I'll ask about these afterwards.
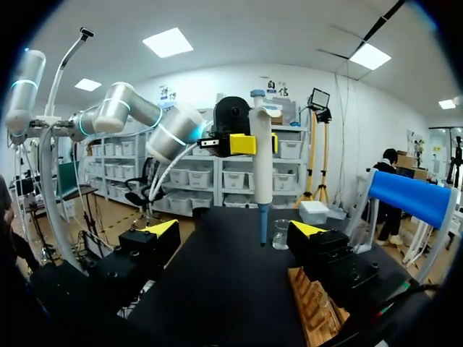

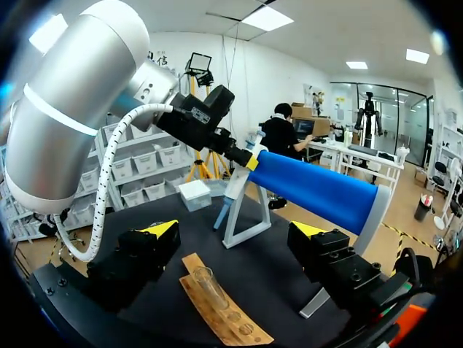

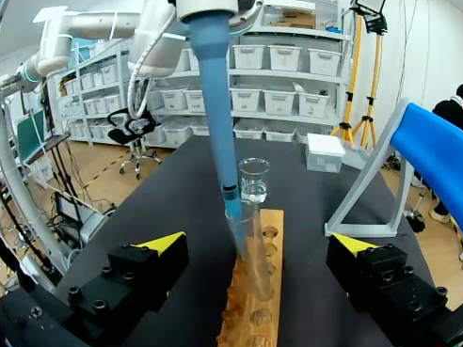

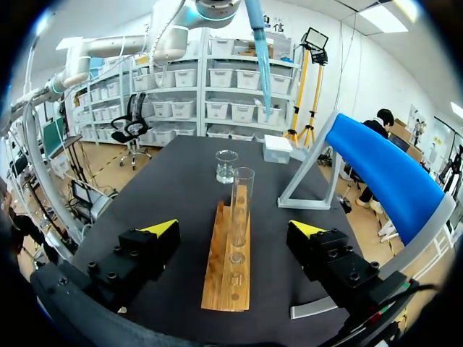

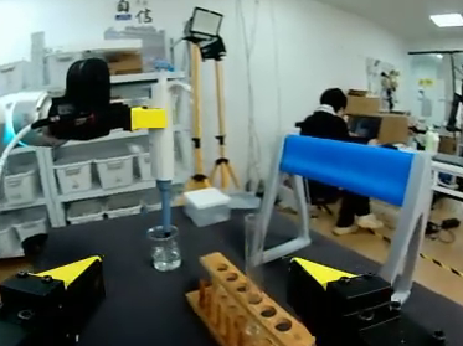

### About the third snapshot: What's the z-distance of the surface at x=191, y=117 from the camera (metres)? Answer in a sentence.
From the lens, the surface at x=191, y=117 is about 2.4 meters away.

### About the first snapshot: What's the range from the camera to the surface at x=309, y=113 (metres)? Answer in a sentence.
The range from the camera to the surface at x=309, y=113 is 1.7 meters.

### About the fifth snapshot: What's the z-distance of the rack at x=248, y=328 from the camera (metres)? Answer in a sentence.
The range from the camera to the rack at x=248, y=328 is 0.3 meters.

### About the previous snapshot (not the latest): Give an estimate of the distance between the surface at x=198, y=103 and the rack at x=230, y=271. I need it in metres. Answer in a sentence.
The 3D distance between the surface at x=198, y=103 and the rack at x=230, y=271 comes to 1.9 meters.

